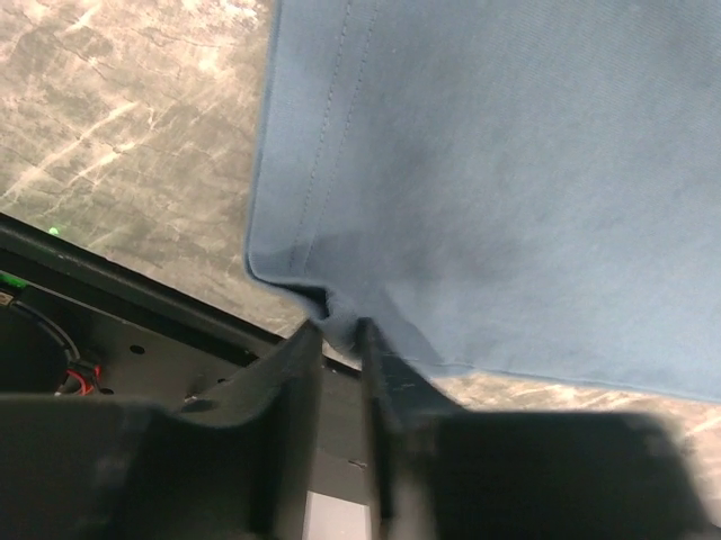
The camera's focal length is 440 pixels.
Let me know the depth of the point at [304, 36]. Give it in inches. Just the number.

4.5

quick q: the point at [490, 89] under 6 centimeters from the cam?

No

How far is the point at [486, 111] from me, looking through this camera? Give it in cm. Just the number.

12.8

